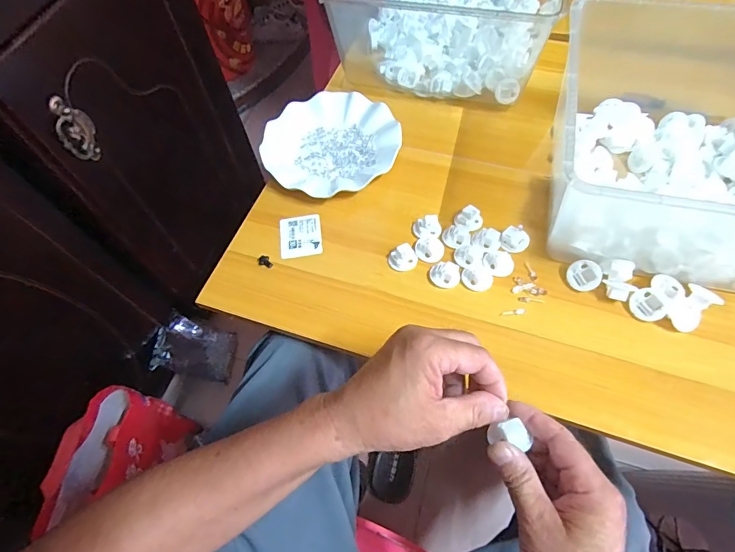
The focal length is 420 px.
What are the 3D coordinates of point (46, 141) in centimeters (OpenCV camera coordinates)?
(-37.8, -15.8, 48.9)

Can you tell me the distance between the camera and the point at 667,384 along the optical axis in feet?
1.289

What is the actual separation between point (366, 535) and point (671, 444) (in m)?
0.356

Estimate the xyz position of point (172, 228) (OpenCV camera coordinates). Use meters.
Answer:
(-0.358, -0.088, 0.765)

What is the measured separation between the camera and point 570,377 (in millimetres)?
407

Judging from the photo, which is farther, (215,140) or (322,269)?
(215,140)

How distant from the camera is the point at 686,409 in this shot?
0.384 m

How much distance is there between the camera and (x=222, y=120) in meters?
0.822

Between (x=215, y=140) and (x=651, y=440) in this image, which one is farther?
(x=215, y=140)

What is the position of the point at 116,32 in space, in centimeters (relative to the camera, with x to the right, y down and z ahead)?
(-33.9, -32.9, 56.2)

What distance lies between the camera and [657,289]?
0.427 meters

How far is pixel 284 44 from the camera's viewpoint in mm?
1391

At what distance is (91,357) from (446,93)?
0.673 metres

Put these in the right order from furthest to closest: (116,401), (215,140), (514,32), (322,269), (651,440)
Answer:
(215,140), (116,401), (514,32), (322,269), (651,440)

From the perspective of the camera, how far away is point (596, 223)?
1.361ft

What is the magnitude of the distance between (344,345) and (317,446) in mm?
169

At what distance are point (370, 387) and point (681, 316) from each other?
0.339 m

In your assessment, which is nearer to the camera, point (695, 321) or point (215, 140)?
point (695, 321)

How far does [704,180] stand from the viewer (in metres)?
0.481

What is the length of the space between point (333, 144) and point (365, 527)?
512mm

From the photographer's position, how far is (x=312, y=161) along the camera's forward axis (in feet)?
1.841

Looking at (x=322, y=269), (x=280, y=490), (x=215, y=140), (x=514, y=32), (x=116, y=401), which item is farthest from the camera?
(x=215, y=140)

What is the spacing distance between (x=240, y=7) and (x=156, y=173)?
0.887 m
